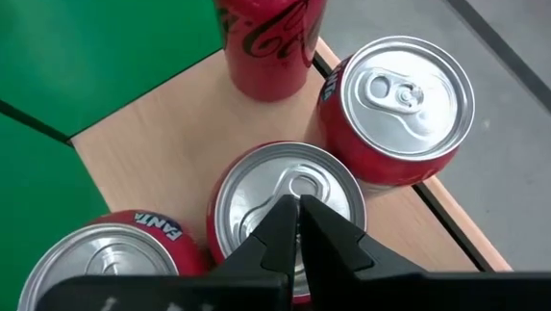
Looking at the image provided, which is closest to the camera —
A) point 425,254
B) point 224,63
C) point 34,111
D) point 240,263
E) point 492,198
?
point 240,263

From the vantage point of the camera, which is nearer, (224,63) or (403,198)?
(403,198)

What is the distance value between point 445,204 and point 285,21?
0.705 feet

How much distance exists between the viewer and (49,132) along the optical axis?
29.0 centimetres

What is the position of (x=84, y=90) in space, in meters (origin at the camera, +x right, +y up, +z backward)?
(-0.185, 0.063, -0.300)

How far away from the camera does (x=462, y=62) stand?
127.1 cm

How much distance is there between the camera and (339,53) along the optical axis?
49.87 inches

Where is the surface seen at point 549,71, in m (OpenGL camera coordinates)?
(1.113, 0.339, -1.268)

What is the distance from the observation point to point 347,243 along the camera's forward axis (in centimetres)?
7.0

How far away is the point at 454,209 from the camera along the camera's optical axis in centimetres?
27.4

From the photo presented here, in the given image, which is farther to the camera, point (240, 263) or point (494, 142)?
point (494, 142)

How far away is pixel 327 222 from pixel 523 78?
1.570 metres

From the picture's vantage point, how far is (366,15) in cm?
131.9

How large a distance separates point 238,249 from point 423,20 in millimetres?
1521

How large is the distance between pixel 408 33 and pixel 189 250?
142.7 cm

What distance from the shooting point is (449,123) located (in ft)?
0.396

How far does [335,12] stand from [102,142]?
1.292 metres

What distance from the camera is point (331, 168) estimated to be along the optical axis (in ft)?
0.387

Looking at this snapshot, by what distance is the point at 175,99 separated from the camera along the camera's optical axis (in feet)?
0.827

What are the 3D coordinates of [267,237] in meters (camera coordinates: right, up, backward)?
(-0.002, -0.019, -0.072)

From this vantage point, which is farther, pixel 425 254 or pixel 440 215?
pixel 440 215

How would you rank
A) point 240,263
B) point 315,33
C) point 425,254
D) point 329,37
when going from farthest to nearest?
point 329,37 → point 425,254 → point 315,33 → point 240,263

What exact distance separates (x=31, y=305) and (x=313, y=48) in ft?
0.626
